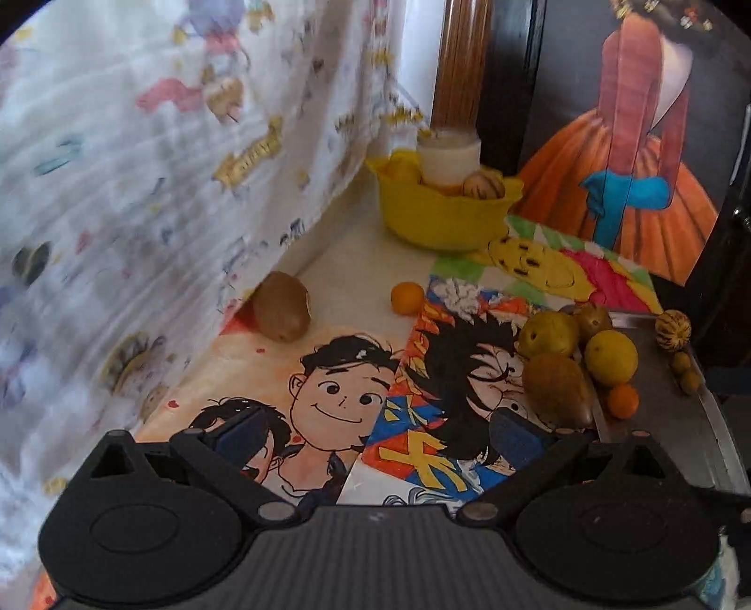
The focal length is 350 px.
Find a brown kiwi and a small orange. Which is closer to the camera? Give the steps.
Brown kiwi: pixel (282, 308), depth ≈ 28.4 cm
Small orange: pixel (407, 297), depth ≈ 34.2 cm
Depths: 28.4 < 34.2
Closer to the camera: brown kiwi
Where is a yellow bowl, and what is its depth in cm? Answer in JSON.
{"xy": [441, 221], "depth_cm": 39.9}
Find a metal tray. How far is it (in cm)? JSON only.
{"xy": [667, 432], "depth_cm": 24.8}
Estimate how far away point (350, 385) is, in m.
0.281
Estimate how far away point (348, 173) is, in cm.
37.9
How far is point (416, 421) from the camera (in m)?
0.257
